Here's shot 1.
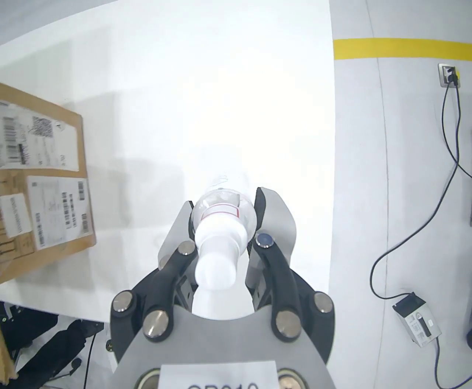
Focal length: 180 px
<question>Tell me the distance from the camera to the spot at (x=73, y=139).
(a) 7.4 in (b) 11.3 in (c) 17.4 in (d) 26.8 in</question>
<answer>(b) 11.3 in</answer>
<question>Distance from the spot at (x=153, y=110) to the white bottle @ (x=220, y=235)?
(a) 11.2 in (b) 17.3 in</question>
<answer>(a) 11.2 in</answer>
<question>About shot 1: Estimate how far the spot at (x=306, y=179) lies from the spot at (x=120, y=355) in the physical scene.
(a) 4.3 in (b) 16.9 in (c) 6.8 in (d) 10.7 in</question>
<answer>(d) 10.7 in</answer>
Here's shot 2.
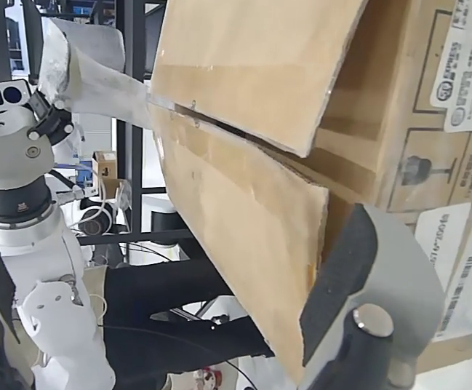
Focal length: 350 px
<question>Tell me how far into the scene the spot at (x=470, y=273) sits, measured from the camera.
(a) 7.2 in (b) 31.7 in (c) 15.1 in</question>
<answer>(a) 7.2 in</answer>
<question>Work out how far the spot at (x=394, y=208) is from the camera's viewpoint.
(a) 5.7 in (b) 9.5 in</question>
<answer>(a) 5.7 in</answer>
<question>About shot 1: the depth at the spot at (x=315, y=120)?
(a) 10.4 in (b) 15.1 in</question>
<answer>(a) 10.4 in</answer>
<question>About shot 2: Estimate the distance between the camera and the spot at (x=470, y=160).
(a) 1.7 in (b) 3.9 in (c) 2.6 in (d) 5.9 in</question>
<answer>(d) 5.9 in</answer>
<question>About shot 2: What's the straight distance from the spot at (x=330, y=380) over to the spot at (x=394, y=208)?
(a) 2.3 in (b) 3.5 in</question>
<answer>(b) 3.5 in</answer>
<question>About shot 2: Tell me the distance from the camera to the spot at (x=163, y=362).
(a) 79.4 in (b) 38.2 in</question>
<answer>(b) 38.2 in</answer>
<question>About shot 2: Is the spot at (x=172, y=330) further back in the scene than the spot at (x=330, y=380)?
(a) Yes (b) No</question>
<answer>(a) Yes</answer>
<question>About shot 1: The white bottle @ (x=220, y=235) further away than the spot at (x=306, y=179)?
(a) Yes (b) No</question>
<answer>(b) No</answer>
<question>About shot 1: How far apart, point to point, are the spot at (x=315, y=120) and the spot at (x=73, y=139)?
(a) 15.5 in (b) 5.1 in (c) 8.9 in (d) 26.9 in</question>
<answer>(a) 15.5 in</answer>
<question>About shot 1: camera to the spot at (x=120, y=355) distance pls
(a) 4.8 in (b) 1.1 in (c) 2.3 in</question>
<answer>(c) 2.3 in</answer>
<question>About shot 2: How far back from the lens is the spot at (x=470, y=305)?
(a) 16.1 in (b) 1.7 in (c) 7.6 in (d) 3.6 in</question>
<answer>(c) 7.6 in</answer>
